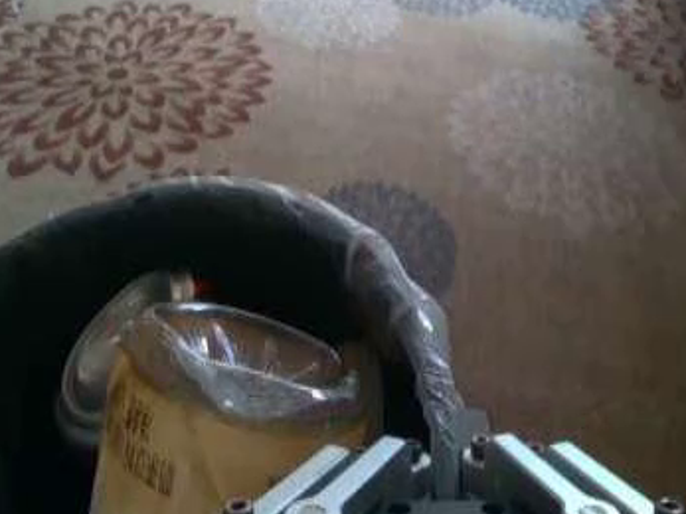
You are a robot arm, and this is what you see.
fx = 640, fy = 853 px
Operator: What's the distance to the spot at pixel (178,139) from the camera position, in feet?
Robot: 3.6 feet
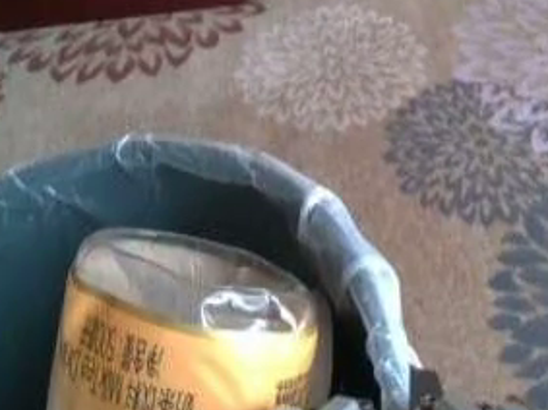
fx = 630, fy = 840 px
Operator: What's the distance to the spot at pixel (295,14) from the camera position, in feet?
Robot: 4.0 feet
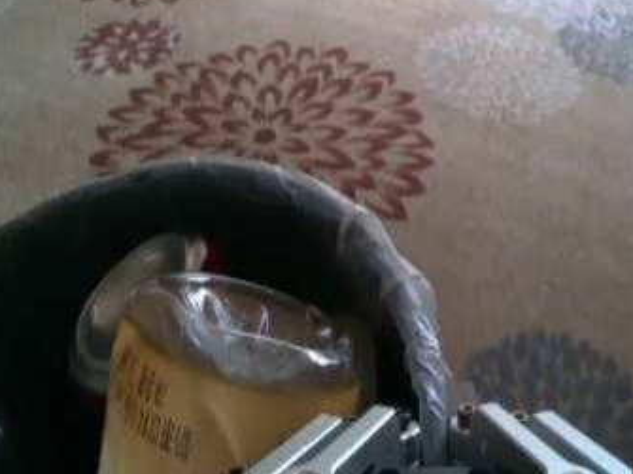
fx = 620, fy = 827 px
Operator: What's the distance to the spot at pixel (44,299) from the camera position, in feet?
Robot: 0.8 feet
